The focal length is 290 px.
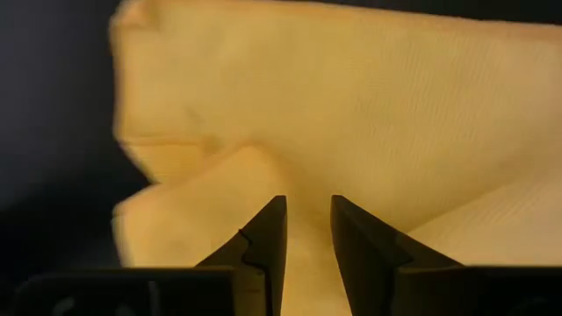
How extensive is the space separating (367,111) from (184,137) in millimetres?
96

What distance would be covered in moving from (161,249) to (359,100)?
0.376 ft

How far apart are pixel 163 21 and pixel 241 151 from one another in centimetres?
7.5

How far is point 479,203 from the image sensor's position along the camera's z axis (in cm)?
11.9

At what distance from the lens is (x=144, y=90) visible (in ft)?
0.493

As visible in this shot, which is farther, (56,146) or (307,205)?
(56,146)

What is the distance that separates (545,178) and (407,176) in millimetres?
51

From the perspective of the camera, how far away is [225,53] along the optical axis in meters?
0.136

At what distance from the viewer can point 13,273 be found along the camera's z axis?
0.701 ft

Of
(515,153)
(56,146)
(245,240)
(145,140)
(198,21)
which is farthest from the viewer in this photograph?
(56,146)

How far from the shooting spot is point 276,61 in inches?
5.18

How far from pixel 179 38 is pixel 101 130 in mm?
81

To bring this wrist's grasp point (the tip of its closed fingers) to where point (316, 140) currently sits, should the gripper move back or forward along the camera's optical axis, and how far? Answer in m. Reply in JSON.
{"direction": "forward", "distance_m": 0.027}

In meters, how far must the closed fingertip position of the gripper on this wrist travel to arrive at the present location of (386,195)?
0.044

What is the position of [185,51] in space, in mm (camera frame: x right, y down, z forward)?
(-48, -54, 140)

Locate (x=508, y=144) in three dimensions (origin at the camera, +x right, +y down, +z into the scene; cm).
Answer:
(9.0, -0.7, 11.2)

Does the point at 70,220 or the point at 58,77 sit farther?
the point at 70,220

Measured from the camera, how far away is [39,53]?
0.169 m

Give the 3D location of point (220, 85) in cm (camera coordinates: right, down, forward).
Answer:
(-3.1, -3.8, 14.1)

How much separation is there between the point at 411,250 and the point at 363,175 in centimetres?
7.1

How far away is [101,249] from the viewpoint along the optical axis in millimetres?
201

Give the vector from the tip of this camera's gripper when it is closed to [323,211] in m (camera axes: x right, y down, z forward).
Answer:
(0.010, 0.006, 0.035)

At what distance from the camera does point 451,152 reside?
0.395 ft

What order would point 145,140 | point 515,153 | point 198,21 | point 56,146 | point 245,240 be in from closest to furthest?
point 245,240 < point 515,153 < point 198,21 < point 145,140 < point 56,146

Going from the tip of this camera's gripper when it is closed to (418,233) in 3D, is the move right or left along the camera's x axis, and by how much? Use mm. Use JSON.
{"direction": "right", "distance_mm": 51}

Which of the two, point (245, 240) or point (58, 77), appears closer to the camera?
point (245, 240)

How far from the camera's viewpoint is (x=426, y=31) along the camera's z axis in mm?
114
